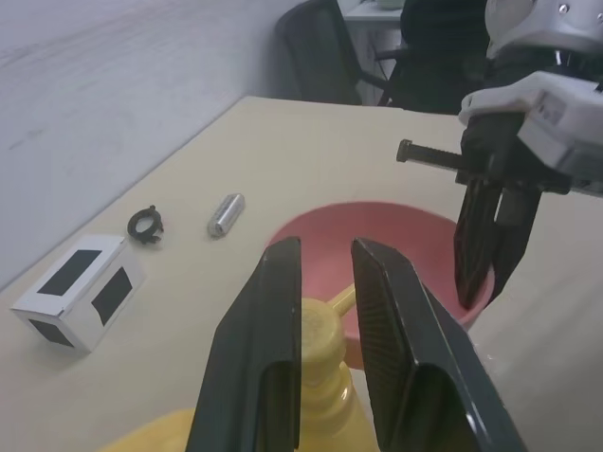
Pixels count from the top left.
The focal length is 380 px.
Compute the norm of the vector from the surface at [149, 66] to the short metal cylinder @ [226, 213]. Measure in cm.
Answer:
36.0
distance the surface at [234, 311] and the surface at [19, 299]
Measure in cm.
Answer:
40.8
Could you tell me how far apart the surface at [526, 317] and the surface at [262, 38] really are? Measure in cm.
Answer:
81.2
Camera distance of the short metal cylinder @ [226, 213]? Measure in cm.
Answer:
48.0
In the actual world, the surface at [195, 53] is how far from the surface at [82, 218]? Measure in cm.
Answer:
38.9
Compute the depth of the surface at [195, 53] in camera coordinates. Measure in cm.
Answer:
73.7
